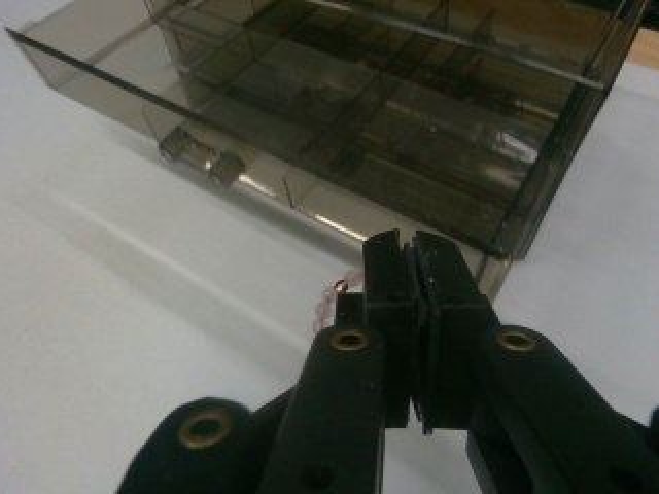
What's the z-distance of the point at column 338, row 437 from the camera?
5.3 cm
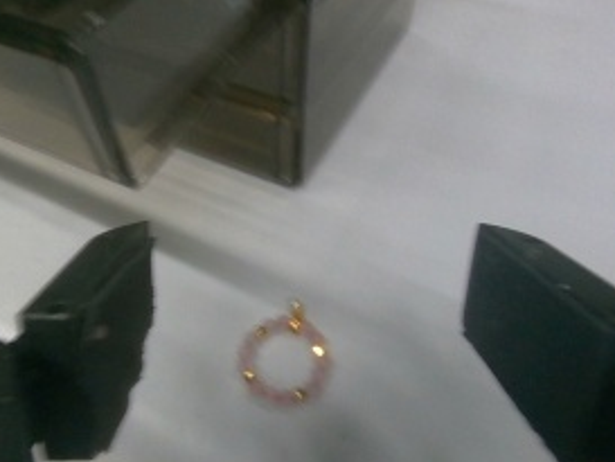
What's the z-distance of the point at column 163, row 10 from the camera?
8.7 cm
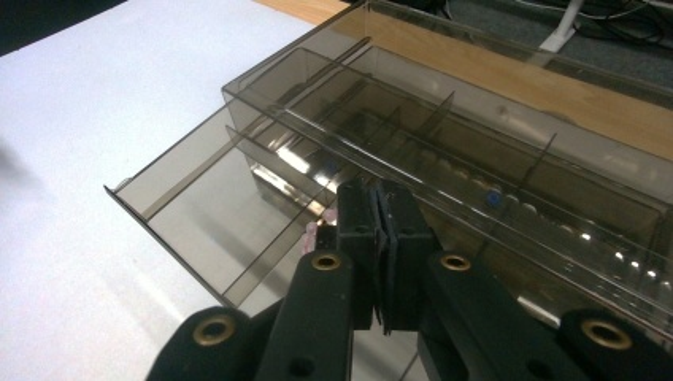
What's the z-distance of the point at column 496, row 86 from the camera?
22.4 cm
